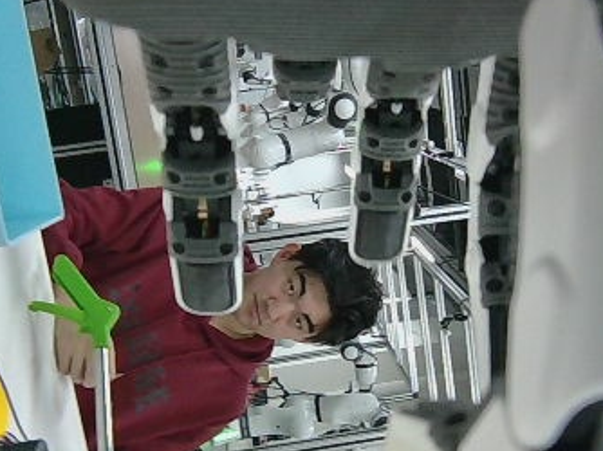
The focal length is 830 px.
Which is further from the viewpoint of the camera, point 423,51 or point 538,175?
point 423,51

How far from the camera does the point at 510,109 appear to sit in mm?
153

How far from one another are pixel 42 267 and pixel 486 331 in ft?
3.923

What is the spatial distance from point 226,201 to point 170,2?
0.101 meters

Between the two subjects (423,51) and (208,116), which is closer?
(423,51)

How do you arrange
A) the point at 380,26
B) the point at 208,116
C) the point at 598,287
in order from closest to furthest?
the point at 598,287
the point at 380,26
the point at 208,116

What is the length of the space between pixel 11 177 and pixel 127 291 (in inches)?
23.55

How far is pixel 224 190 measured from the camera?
0.652 feet

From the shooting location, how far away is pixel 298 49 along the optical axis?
0.111 meters

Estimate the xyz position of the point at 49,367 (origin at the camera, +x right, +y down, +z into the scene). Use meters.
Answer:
(-0.369, 0.208, 1.221)

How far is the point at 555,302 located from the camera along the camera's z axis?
88 mm

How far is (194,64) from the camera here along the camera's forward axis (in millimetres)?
156

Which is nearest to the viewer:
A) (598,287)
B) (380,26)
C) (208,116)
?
(598,287)

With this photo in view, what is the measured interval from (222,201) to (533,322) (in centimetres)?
11.8

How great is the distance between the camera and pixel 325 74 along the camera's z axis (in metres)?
0.205

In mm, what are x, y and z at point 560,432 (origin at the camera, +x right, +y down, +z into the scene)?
(28, 23, 90)

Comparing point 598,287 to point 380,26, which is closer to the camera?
point 598,287

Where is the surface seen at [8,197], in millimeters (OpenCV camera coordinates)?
(-335, -32, 960)

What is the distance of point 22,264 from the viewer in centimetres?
117.3

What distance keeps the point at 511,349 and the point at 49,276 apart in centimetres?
127.4

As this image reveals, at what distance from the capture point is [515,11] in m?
0.101

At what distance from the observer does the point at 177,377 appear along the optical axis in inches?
62.15
